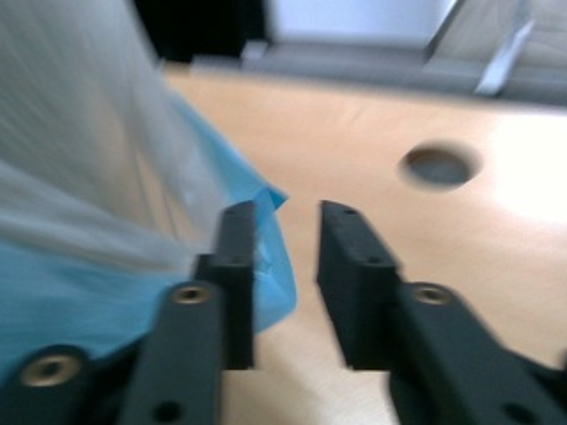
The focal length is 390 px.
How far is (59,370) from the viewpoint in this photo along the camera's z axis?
0.053 meters

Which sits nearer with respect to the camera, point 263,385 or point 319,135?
point 263,385

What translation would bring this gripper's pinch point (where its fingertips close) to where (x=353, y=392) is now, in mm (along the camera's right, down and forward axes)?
(33, 79, 73)

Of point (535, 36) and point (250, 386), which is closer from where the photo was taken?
point (250, 386)

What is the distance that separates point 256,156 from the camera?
321mm

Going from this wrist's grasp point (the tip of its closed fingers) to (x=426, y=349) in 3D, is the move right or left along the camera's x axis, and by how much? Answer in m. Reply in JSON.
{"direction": "right", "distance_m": 0.021}

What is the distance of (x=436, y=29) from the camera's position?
1.573m

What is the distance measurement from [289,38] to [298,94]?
1550 millimetres

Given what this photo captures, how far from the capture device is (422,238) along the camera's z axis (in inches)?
9.55

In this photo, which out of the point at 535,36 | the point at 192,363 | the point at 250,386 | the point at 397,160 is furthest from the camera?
the point at 535,36

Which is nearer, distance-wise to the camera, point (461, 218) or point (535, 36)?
point (461, 218)

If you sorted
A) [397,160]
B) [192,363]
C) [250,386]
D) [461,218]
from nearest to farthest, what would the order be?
[192,363], [250,386], [461,218], [397,160]

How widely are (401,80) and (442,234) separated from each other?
1.447m

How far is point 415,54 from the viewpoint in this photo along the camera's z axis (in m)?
1.598

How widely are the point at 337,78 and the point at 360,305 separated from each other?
1.693 meters

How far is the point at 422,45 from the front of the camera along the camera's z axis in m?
1.577

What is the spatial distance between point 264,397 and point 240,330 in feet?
0.432

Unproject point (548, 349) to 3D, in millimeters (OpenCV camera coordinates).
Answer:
(123, 64, 189)

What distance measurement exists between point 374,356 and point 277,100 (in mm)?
332

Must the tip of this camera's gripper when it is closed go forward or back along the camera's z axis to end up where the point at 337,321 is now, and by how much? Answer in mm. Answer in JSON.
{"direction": "back", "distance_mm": 24}

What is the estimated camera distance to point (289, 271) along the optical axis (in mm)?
236

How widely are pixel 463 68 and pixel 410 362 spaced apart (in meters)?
1.682

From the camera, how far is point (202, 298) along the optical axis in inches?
2.60

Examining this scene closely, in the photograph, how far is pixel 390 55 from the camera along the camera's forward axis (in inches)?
64.72

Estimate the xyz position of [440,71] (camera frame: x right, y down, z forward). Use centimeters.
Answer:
(59.9, -54.3, 152.6)

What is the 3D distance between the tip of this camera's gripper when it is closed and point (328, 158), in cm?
20.3

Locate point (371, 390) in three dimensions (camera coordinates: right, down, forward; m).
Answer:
(0.041, 0.084, 0.185)
